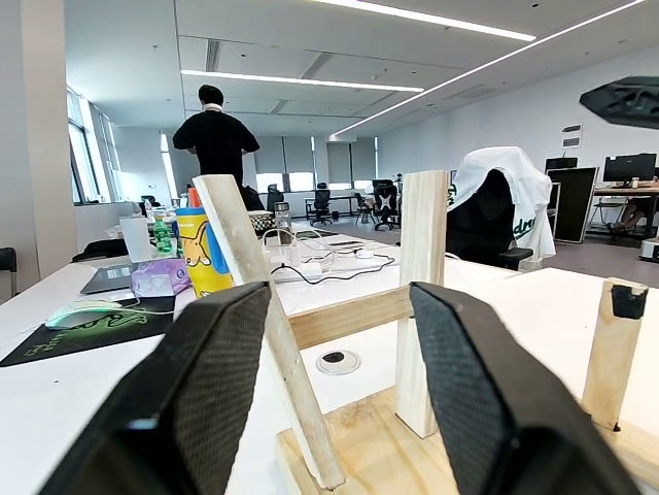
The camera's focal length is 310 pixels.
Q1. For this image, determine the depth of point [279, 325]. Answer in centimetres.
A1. That's 18.6 cm.

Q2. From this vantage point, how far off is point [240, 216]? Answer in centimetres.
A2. Point [240, 216] sits about 17.7 cm away.

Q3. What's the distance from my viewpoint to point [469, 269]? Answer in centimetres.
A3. Around 79.1 cm.

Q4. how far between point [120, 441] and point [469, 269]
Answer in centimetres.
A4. My estimate is 83.1 cm.

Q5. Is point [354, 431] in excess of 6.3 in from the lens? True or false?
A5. true

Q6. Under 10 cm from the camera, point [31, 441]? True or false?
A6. false

